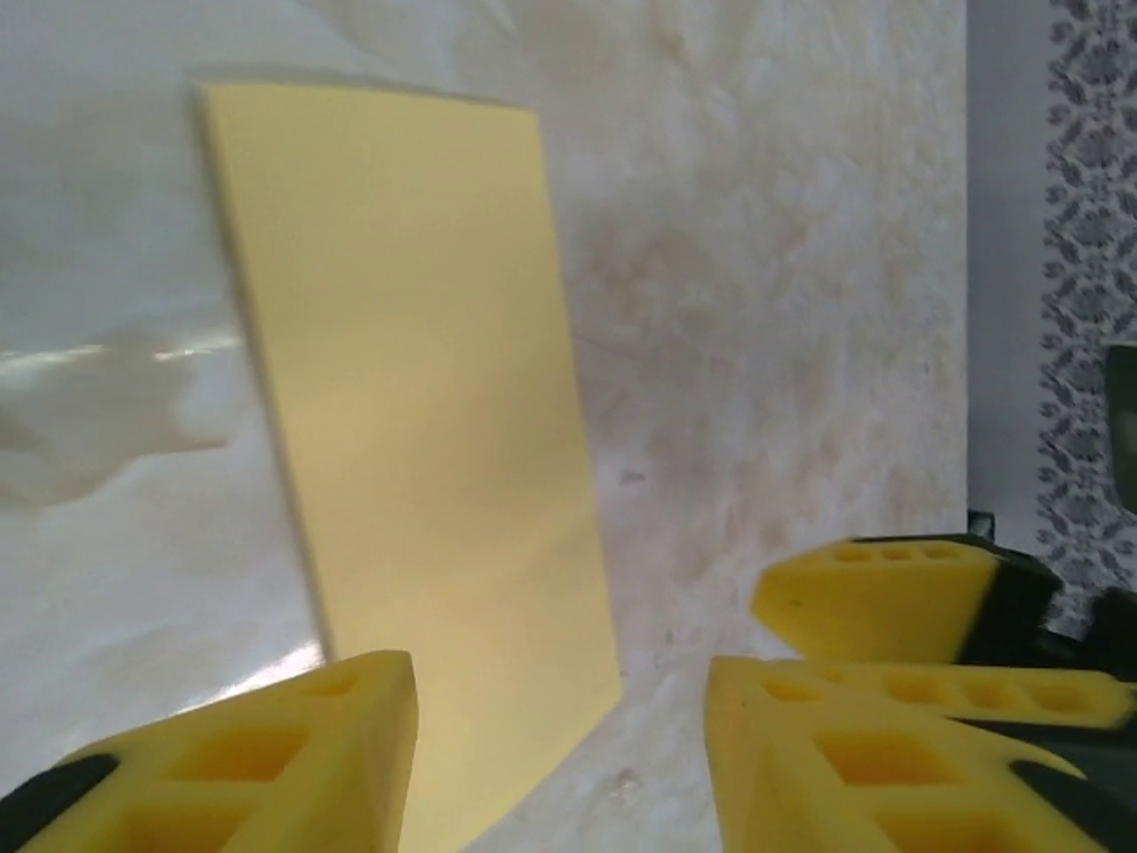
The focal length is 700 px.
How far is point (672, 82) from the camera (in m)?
0.246
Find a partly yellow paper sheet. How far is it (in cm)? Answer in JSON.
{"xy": [393, 217], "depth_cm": 16.8}
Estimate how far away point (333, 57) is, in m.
0.154
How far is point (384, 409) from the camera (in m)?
0.170
